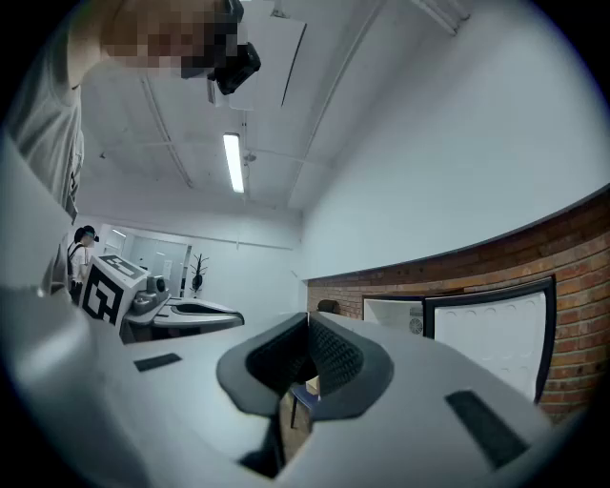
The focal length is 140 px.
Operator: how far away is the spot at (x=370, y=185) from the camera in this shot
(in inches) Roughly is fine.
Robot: roughly 47 in
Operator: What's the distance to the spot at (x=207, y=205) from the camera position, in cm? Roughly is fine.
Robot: roughly 287 cm
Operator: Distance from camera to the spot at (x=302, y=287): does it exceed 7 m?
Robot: no
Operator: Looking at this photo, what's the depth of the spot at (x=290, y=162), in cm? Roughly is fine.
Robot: roughly 223 cm
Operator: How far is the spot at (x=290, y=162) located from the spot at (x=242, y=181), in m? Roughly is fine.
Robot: roughly 0.85 m
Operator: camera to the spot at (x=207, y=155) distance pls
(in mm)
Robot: roughly 2040 mm
